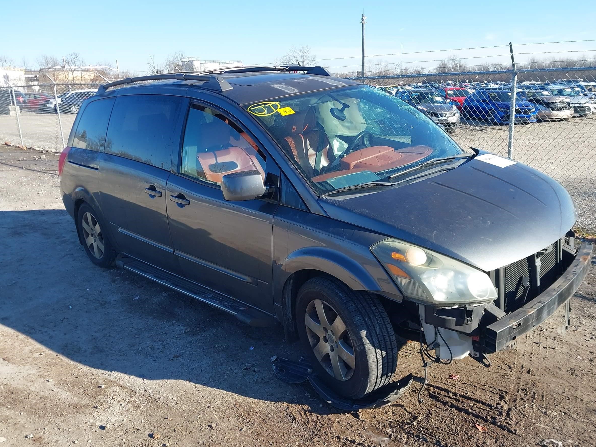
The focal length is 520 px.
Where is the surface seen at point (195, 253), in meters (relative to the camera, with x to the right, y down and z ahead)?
(-0.83, 0.24, 4.25)

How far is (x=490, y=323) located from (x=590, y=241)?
3.65 meters

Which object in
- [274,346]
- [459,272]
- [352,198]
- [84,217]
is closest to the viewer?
[459,272]

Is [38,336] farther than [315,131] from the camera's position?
Yes

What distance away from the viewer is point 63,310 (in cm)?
497

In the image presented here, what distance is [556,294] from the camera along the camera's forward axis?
3.15 metres

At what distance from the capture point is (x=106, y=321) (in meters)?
4.74

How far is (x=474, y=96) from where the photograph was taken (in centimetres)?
1378

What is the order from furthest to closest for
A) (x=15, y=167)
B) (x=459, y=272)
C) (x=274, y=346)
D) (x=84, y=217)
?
(x=15, y=167), (x=84, y=217), (x=274, y=346), (x=459, y=272)

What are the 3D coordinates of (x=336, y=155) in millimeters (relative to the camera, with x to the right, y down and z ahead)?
(272, -480, 3724)

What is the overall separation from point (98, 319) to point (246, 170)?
84.5 inches

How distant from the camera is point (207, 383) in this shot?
3694 mm

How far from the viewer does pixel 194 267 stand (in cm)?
434

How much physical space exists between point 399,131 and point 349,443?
2.40 metres

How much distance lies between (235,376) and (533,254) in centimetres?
216

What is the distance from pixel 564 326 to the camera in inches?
159

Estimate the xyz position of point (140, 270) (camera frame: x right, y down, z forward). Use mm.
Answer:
(-1500, 446, 5026)

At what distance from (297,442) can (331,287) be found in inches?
36.0

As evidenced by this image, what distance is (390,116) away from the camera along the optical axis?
4345 millimetres

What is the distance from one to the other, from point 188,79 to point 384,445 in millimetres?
3321

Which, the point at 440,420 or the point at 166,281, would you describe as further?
the point at 166,281

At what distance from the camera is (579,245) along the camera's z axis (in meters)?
3.75

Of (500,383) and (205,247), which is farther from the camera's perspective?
(205,247)
